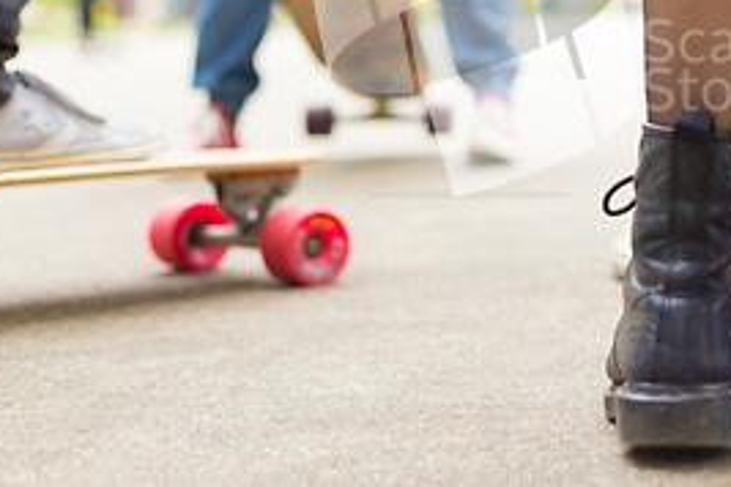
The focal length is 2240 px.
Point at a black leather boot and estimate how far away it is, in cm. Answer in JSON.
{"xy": [685, 296], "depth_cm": 150.0}
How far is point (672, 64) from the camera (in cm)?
151.6
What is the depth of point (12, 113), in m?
2.01
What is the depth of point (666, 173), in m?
1.51
